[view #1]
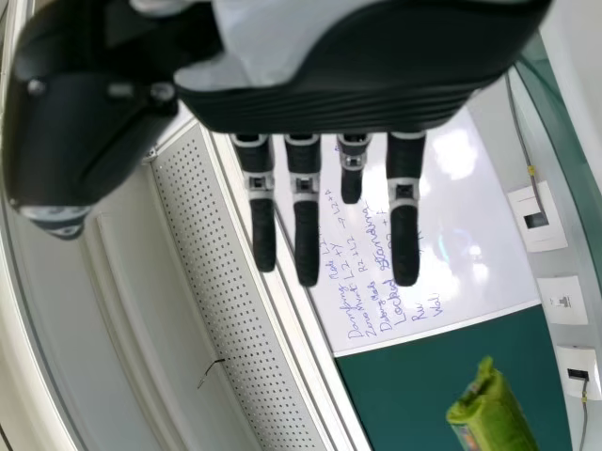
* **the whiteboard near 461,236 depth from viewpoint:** 0.87 m.
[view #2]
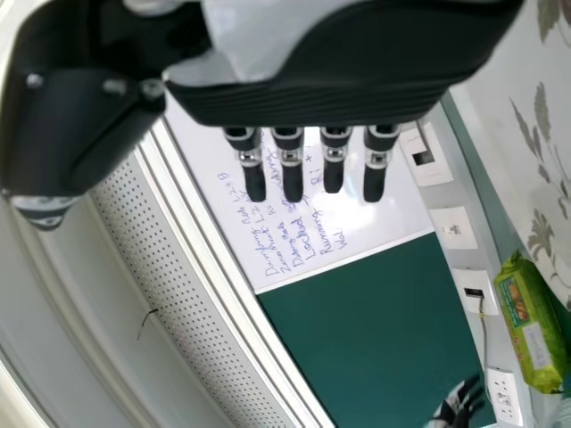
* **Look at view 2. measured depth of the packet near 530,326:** 0.31 m.
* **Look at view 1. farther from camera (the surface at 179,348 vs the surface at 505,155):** The surface at 179,348.
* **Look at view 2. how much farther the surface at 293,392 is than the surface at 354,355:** 0.17 m.
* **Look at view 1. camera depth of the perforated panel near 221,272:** 1.48 m.
